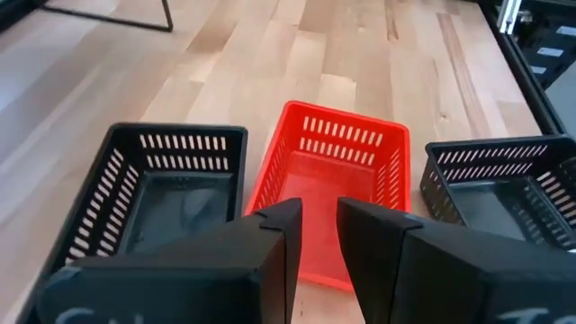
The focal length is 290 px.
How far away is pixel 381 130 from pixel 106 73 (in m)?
0.34

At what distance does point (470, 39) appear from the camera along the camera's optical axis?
52.3 centimetres

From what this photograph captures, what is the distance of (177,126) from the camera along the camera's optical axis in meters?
0.24

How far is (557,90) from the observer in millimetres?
691

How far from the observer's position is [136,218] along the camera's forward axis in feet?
0.81

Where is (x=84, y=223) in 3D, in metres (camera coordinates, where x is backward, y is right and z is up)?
(-0.197, -0.141, -0.040)

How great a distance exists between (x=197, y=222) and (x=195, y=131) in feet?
0.25

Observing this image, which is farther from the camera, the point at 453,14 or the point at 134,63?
the point at 453,14

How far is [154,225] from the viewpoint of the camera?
0.24 metres

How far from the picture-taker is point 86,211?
0.660ft

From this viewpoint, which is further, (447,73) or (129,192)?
(447,73)

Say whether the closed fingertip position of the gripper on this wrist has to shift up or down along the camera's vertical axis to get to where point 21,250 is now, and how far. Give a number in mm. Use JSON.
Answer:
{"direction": "down", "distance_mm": 46}

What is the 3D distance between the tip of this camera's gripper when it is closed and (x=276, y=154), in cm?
14.3

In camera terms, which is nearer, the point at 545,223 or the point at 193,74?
the point at 545,223

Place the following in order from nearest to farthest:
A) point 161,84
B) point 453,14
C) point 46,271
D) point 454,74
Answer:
point 46,271
point 161,84
point 454,74
point 453,14

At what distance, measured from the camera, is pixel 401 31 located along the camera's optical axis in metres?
0.52

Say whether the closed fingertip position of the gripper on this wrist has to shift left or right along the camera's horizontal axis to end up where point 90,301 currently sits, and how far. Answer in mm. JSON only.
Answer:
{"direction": "left", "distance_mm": 35}

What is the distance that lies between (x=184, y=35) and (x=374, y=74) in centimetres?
28.8

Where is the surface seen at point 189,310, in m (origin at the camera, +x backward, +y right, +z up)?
(-0.036, -0.013, -0.018)

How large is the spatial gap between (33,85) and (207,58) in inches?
7.97

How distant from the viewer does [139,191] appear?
26.1 cm

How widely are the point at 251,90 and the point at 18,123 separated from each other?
24.6cm

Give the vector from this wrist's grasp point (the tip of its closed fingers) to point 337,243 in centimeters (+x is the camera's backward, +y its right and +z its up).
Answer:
(-14.1, 3.1, -4.8)

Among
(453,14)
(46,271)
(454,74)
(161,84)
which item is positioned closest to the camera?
(46,271)

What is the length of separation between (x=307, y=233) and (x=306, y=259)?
0.02 meters

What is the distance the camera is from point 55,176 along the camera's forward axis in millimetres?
262

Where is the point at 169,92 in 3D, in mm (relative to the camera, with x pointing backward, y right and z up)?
(-350, -146, 88)
